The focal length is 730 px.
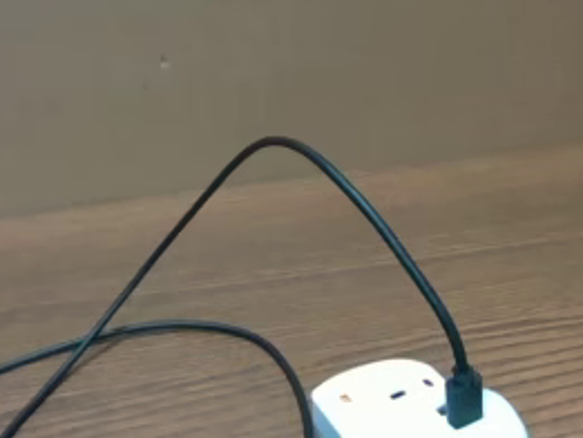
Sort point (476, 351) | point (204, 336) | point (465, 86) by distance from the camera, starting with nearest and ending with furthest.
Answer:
1. point (476, 351)
2. point (204, 336)
3. point (465, 86)

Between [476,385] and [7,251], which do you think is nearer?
[476,385]

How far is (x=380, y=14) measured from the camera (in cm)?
58.5

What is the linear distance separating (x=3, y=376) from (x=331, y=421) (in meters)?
0.204

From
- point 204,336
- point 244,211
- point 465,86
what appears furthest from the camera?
point 465,86

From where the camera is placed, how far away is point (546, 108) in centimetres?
63.7

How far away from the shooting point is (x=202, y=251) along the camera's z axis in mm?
528

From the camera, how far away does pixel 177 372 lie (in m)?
0.407

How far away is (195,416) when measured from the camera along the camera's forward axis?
0.374 m

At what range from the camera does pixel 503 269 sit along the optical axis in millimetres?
469

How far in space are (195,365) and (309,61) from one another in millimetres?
287

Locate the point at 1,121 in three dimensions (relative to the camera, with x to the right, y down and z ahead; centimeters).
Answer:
(-23.1, -7.8, 58.4)

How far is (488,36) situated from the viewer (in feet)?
1.978

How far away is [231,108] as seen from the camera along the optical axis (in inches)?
23.70

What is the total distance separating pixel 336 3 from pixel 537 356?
325mm

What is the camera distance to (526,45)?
611 millimetres

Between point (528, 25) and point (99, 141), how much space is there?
372 mm

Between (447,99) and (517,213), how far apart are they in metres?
0.135

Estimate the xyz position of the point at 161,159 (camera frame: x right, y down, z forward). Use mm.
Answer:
(-108, -50, 613)

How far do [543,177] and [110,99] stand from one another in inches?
14.06

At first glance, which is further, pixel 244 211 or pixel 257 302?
pixel 244 211

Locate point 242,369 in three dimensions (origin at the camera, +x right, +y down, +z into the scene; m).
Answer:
(-0.027, 0.083, 0.403)

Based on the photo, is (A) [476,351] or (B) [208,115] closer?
(A) [476,351]
